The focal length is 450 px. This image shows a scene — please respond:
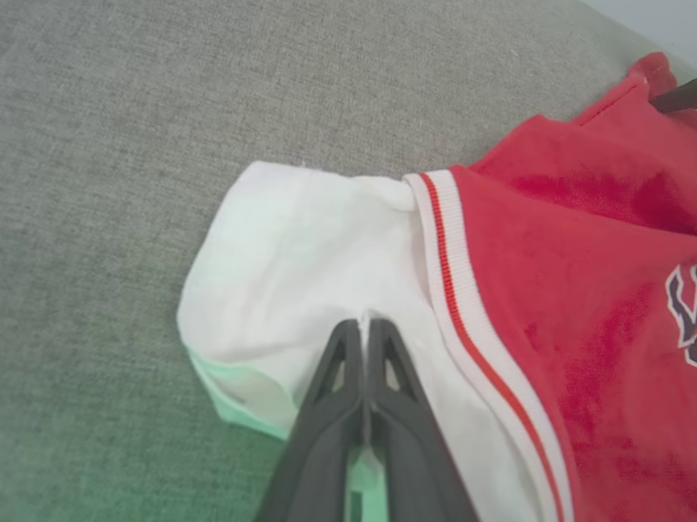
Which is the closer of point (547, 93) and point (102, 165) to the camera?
point (102, 165)

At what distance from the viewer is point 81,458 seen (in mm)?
95

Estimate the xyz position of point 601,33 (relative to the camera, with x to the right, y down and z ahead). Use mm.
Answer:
(138, -125, 232)

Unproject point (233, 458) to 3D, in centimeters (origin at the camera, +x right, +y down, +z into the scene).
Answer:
(-2.6, 4.5, 10.2)

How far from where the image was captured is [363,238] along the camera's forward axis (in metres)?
0.12

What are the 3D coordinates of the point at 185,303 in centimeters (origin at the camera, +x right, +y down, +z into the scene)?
(-3.8, 1.0, 10.7)

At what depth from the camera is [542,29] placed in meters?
0.21

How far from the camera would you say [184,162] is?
12.4cm

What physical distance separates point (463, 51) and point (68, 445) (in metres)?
0.18

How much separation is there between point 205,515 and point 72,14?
0.14 m

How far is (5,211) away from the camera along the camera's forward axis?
106 millimetres

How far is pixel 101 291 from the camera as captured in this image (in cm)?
10.6

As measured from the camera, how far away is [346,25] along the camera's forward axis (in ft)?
0.55

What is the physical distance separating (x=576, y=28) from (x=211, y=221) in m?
0.22

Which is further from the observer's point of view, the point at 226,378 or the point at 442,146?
the point at 442,146

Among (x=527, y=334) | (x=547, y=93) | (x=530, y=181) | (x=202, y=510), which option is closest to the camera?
(x=202, y=510)

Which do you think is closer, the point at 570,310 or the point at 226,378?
the point at 226,378

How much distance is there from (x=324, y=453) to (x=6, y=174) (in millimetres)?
103

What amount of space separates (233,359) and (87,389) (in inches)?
1.25

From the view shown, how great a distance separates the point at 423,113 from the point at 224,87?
67 mm

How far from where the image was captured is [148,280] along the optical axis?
11.0 cm

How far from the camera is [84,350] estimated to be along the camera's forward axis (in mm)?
101

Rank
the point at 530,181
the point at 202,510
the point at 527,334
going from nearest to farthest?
the point at 202,510 < the point at 527,334 < the point at 530,181
